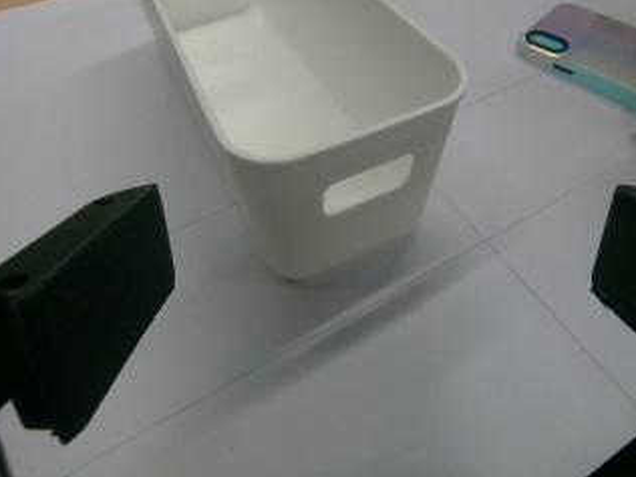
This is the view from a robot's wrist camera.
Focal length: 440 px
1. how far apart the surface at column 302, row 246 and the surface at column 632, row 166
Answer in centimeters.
Straight line: 21.5 cm.
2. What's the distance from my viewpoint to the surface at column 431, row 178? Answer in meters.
I'd estimate 0.193 m.
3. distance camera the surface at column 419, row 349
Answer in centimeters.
20.0 cm from the camera.
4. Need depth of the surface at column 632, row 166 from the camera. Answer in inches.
Close to 9.9 in.
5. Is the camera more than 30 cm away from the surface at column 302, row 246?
no
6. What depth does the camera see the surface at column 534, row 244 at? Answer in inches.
Looks like 8.9 in.
